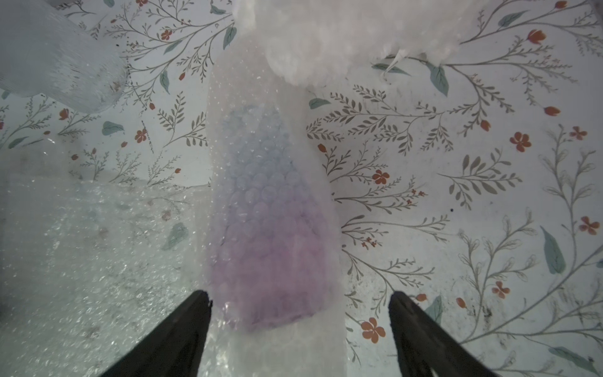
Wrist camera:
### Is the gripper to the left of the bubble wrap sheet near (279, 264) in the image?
no

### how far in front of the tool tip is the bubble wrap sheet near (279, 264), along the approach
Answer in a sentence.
Counting only the direction the gripper points, the bubble wrap sheet near (279, 264) is ahead of the jaw tips by 2.1 centimeters.

